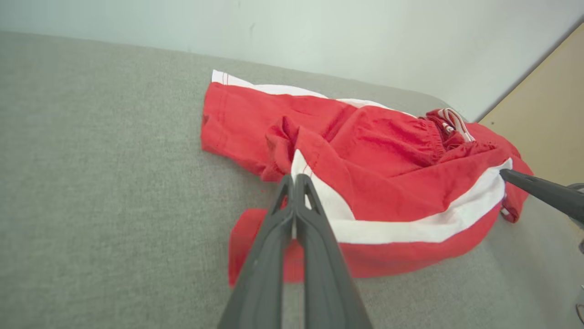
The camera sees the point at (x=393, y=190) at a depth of 0.187 m.
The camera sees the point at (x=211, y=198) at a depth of 0.154 m.
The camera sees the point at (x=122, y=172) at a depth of 0.146 m.
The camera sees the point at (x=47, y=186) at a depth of 0.125 m.
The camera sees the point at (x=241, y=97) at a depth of 0.233 m.
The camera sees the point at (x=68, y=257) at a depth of 0.109 m.
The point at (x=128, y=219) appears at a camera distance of 0.129 m.
